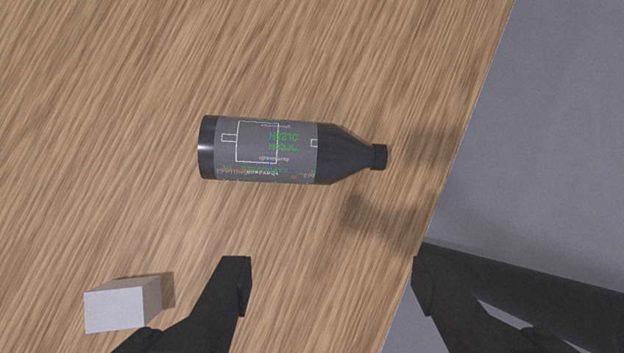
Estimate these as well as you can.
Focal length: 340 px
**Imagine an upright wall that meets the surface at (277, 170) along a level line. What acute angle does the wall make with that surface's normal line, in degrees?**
45

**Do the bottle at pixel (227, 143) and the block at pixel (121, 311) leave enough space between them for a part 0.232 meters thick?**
No.

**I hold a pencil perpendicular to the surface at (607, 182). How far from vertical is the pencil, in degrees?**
90

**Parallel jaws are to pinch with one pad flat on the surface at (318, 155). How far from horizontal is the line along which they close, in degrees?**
78

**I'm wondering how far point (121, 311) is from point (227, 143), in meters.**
0.188

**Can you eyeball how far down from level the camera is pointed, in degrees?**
83

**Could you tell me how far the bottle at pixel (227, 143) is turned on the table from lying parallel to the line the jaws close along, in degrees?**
3

